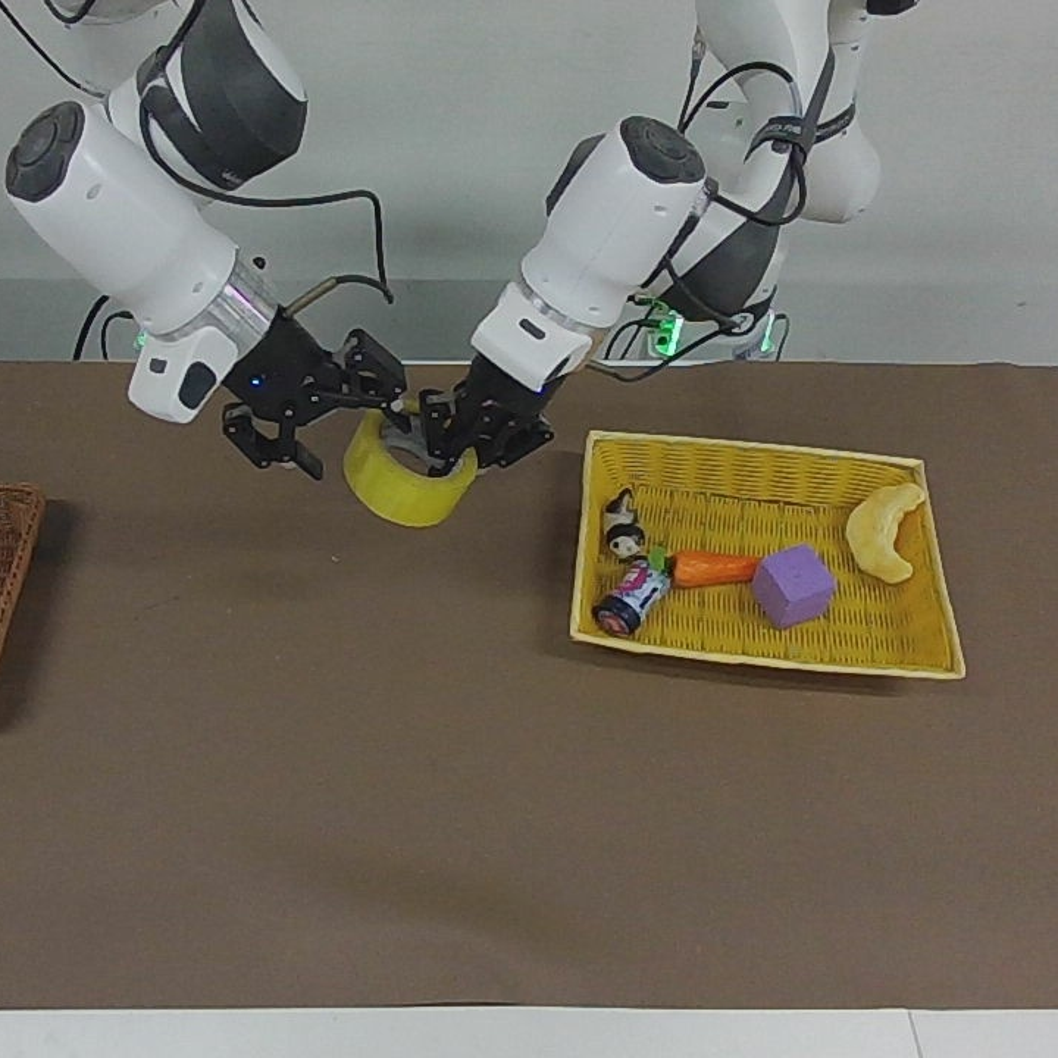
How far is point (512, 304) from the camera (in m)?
0.681
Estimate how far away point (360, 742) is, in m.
0.921
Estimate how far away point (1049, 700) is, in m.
0.960
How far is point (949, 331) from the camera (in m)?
2.046
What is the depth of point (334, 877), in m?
0.838
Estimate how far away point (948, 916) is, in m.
0.828
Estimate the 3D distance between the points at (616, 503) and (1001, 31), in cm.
117.3
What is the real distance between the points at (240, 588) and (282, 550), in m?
0.069
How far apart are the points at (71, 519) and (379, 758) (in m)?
0.484
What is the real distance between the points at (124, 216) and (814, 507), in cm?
85.8
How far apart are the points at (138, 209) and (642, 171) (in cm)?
32.7
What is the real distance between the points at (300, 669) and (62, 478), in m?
0.412
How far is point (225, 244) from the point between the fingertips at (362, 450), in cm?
23.8
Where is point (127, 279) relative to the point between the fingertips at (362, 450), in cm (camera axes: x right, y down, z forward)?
-13.0, -8.9, -21.3
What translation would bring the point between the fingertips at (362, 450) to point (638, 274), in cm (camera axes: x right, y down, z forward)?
21.1, -11.6, -12.8
